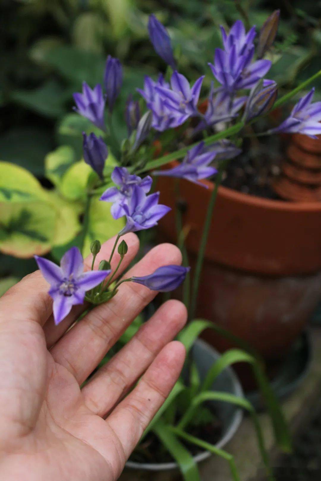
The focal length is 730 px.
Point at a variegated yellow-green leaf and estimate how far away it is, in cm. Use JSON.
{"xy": [101, 224], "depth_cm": 61.6}
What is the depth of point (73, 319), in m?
0.513
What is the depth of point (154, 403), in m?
0.522
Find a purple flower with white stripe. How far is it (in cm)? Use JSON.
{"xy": [68, 281], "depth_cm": 43.9}
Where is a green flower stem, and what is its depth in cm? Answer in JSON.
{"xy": [204, 241], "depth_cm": 54.4}
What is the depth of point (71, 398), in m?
0.501
